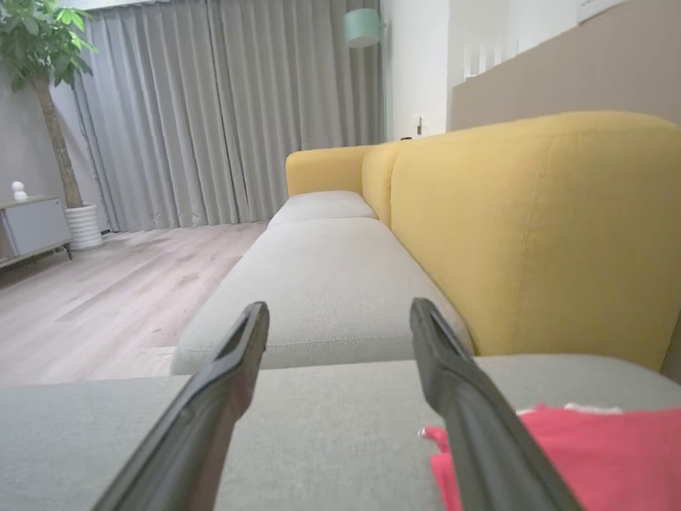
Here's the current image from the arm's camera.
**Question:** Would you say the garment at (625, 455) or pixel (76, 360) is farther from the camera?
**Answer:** Pixel (76, 360).

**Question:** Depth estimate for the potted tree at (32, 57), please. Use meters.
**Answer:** 2.572 m.

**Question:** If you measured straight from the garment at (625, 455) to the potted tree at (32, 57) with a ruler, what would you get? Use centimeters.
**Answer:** 378.3 cm.

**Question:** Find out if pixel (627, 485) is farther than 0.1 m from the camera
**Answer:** Yes.

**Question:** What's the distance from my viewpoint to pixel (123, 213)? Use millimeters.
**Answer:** 3699 mm.

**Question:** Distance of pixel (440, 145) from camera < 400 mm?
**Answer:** No.

